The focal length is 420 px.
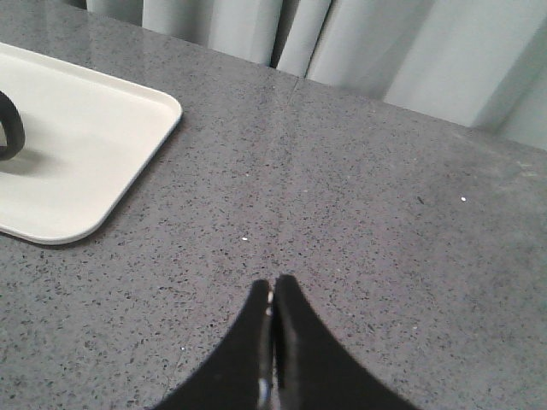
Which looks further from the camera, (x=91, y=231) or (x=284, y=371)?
(x=91, y=231)

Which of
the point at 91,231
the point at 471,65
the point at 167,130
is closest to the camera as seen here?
the point at 91,231

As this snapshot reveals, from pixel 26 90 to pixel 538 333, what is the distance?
20.26 inches

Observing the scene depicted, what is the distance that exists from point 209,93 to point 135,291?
28.0 centimetres

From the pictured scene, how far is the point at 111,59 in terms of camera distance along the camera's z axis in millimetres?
508

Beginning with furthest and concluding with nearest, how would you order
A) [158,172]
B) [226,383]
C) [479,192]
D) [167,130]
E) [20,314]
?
[479,192], [167,130], [158,172], [20,314], [226,383]

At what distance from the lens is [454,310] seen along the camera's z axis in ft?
1.106

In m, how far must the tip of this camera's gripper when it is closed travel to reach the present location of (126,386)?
0.176

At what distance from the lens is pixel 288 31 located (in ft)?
1.836

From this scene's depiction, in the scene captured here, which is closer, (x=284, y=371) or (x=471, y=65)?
(x=284, y=371)

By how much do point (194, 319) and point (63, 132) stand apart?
0.225 metres

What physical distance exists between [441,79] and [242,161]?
0.315 metres

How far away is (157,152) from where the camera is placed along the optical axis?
401 millimetres

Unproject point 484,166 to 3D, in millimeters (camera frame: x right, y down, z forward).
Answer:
(254, -34, 504)

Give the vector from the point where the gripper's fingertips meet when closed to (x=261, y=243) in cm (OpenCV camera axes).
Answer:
(-1.1, 0.7, 23.0)

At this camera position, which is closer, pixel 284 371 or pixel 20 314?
pixel 284 371

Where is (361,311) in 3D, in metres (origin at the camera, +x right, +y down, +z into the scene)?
(0.068, 0.088, 0.319)

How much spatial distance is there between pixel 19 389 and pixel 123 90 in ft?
1.029

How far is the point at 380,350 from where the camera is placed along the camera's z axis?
0.298 meters

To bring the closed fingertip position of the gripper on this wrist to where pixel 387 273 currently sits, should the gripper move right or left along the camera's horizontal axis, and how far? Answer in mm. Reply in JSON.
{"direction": "right", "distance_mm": 94}

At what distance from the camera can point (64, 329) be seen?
0.864 ft

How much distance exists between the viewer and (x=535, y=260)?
401 millimetres

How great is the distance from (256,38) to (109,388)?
457 millimetres

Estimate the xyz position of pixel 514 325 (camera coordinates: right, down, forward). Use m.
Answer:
(0.195, 0.104, 0.339)

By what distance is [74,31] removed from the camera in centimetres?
53.7

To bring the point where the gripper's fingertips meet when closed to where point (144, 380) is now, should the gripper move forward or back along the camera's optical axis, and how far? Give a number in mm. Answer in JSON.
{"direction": "forward", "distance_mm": 135}

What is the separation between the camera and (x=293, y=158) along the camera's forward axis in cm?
44.0
